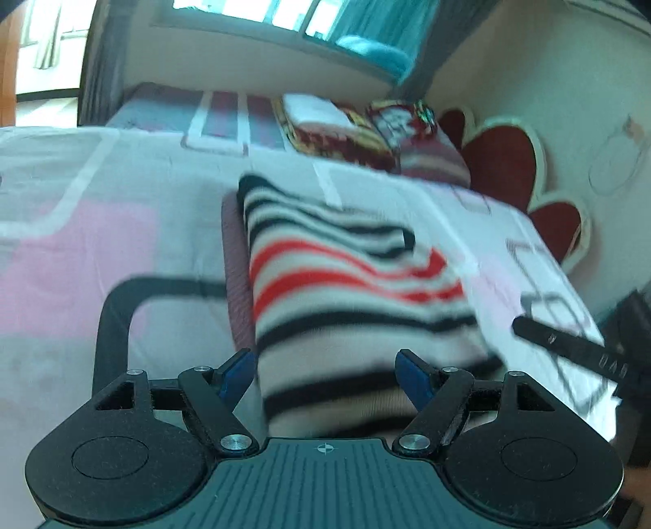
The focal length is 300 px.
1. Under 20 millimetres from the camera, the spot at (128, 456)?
No
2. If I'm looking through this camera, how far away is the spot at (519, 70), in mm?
1329 millimetres
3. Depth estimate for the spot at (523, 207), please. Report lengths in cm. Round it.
138 centimetres
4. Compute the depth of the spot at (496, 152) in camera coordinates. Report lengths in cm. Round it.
153 centimetres
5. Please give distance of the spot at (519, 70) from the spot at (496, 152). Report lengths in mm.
675 millimetres
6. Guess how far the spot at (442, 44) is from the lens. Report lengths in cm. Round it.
147 centimetres
